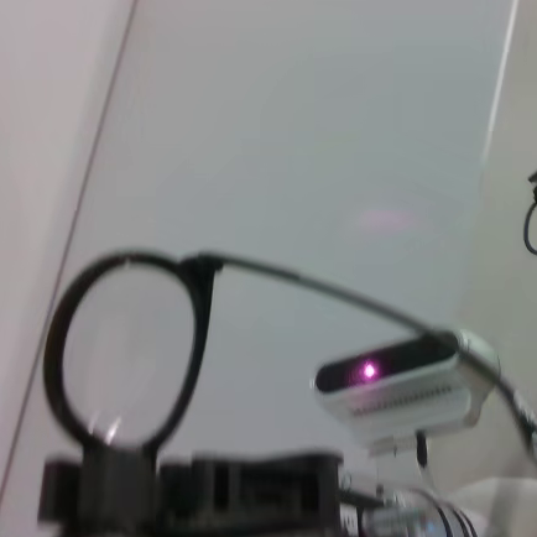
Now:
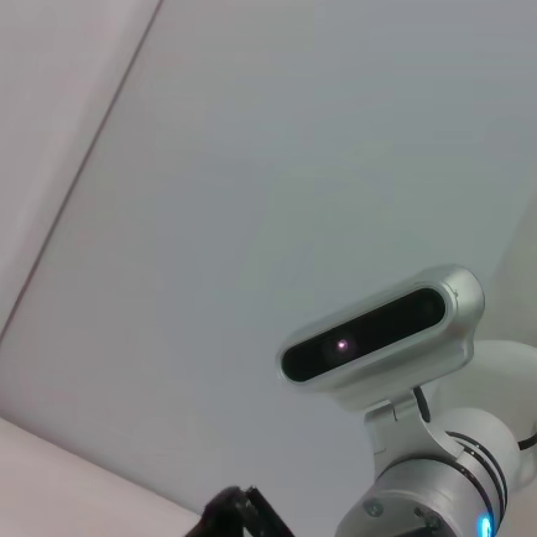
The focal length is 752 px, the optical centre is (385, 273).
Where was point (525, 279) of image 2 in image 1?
[509, 366]
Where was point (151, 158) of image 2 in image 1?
[102, 335]
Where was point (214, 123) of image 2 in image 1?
[154, 287]
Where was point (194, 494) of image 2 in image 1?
out of view
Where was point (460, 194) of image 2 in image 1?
[394, 293]
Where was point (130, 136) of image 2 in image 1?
[78, 320]
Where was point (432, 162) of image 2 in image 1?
[361, 271]
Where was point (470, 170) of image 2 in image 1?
[397, 269]
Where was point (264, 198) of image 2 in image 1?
[214, 344]
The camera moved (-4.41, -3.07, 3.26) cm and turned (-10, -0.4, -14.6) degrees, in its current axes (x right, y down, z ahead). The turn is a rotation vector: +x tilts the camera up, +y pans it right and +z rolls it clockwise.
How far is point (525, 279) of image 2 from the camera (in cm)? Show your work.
In image 1: (509, 366)
Lens distortion: small
Without the rotation = (509, 366) rotated by (10, 0.4, 14.6) degrees = (502, 264)
Shift in x = 502 − 525 = -23 px
Pixels from centre = 502 − 385 = 117 px
Depth = (focal length × move right − pixels from centre × move ahead) / shift = (752 × (-4.41) − 117 × 3.26) / (-23) = (-3316.32 − 381.42) / (-23) = -3697.74 / (-23) = 160.8 cm
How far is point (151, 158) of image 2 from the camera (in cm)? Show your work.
In image 1: (102, 335)
Lens distortion: small
Without the rotation = (102, 335) rotated by (10, 0.4, 14.6) degrees = (116, 131)
Shift in x = 116 − 151 = -35 px
Pixels from centre = 116 − 385 = -269 px
Depth = (focal length × move right − pixels from centre × move ahead) / shift = (752 × (-4.41) − (-269) × 3.26) / (-35) = (-3316.32 − (-876.94)) / (-35) = -2439.38 / (-35) = 69.7 cm
